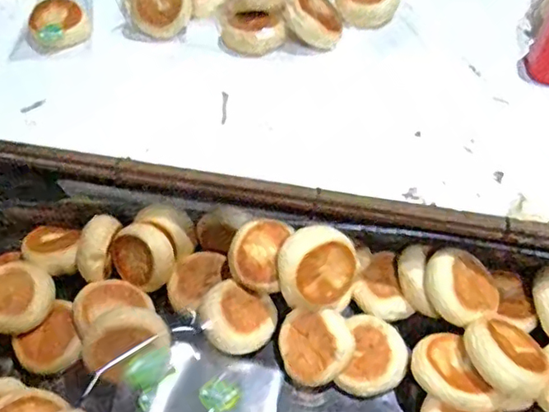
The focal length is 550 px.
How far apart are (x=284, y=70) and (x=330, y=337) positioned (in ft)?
1.36

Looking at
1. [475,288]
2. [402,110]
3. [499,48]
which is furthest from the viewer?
[499,48]

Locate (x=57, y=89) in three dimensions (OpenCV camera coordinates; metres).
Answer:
(-0.338, -0.182, 0.858)

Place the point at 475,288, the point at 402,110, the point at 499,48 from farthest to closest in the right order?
the point at 499,48 > the point at 402,110 > the point at 475,288

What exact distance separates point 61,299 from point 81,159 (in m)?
0.19

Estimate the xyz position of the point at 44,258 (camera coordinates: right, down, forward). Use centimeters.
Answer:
(-31.1, 7.1, 74.8)

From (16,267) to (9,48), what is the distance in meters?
0.39

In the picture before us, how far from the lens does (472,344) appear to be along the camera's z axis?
63.3 centimetres

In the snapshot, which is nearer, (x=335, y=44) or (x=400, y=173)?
(x=400, y=173)

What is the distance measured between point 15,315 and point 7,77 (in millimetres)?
402

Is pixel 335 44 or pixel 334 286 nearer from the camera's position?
pixel 334 286

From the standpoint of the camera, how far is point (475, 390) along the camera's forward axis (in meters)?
0.62

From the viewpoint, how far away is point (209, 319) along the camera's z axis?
690 millimetres

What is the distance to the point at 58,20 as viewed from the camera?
923 mm

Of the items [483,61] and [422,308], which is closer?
[422,308]

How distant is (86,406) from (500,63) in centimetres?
75.3

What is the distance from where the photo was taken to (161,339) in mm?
685

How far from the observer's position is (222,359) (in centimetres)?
69.8

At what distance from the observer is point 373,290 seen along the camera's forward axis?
2.446 ft

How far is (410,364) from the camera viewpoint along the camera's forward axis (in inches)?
26.25

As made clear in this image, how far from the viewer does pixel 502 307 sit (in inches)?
27.77

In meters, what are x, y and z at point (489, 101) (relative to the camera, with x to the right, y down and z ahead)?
(0.307, -0.150, 0.794)

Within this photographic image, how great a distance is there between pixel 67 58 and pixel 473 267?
705mm
